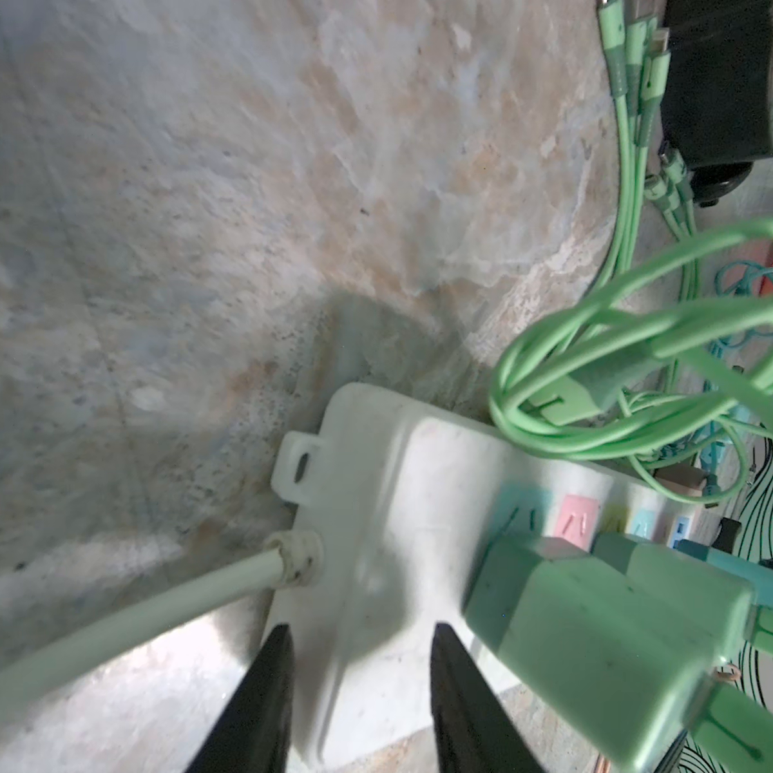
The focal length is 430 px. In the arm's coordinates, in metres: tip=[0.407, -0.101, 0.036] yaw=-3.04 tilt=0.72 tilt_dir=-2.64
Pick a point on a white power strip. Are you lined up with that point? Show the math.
White power strip: pixel (410, 481)
Where the gripper would land, going straight down: (360, 649)
Offset right in the picture ~ 0.012 m
Offset up in the picture ~ 0.034 m
Picture right, in the arm's axes = (cos(yaw), sin(yaw)) = (cos(-3.04), sin(-3.04)) = (-0.995, -0.101)
Picture up, in the arm's axes = (-sin(yaw), cos(yaw)) = (0.101, -0.995)
Move = offset right * picture right + offset up * picture up = 0.012 * (-0.995, -0.101) + 0.034 * (0.101, -0.995) = (-0.009, -0.035) m
Goal = tip + move = (0.407, -0.101) + (-0.009, -0.035) = (0.398, -0.136) m
Length of the move = sqrt((-0.009)**2 + (-0.035)**2) = 0.036 m
Lined up (within 0.02 m)? 0.036 >= 0.02, so no
